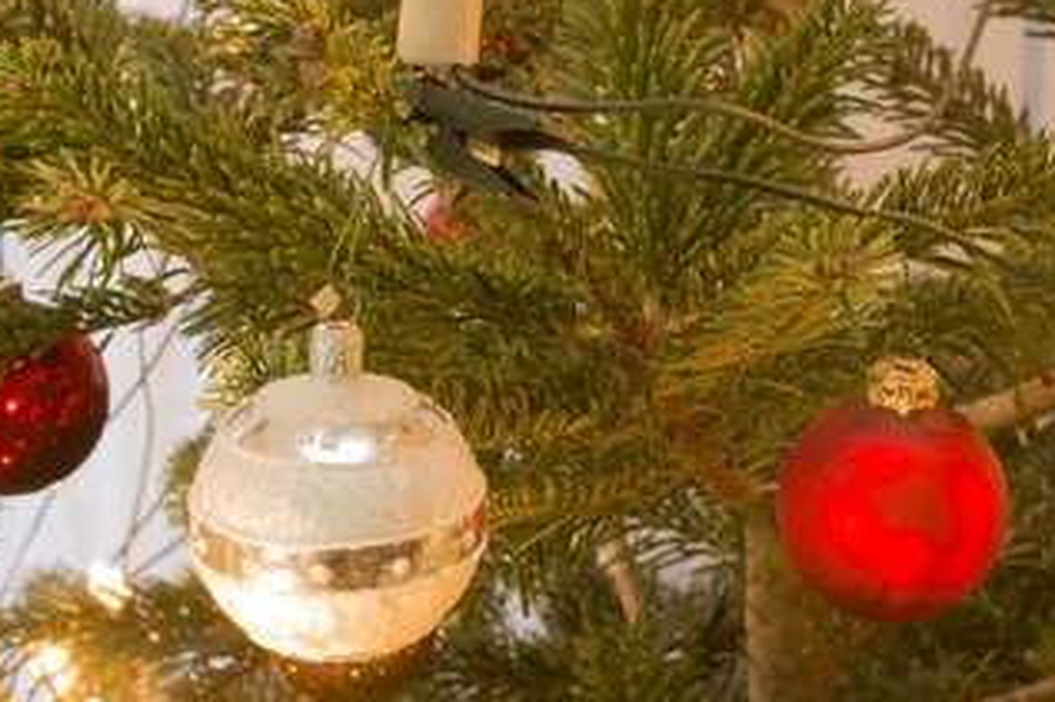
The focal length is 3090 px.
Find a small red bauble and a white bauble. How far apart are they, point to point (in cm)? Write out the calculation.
Small red bauble: at (893, 500), depth ~ 86.9 cm
White bauble: at (337, 510), depth ~ 78.3 cm
Difference in the image plane ~ 14.1 cm
Depth difference = 86.9 - 78.3 = 8.6 cm
Total distance = sqrt(difference in the image plane**2 + depth difference**2) = sqrt(14.1**2 + 8.6**2) = 16.5 cm
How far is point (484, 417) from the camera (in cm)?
85.3
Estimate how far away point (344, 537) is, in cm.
78.3
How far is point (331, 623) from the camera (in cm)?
79.3
